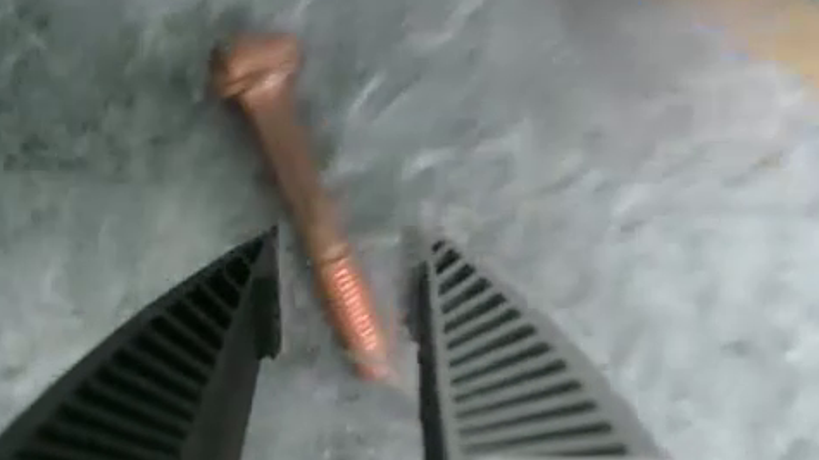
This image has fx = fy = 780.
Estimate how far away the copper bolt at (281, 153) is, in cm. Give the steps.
Physical size ≈ 6.4 cm
Endpoints: (245, 33), (339, 341)
Size in the image = sqrt((339 - 245)^2 + (341 - 33)^2) = 322 px
Depth = focal length * physical size / size in the image = 780 * 6.4 / 322 = 15.5 cm
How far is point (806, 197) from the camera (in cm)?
20.1
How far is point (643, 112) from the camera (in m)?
0.187
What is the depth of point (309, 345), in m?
0.153
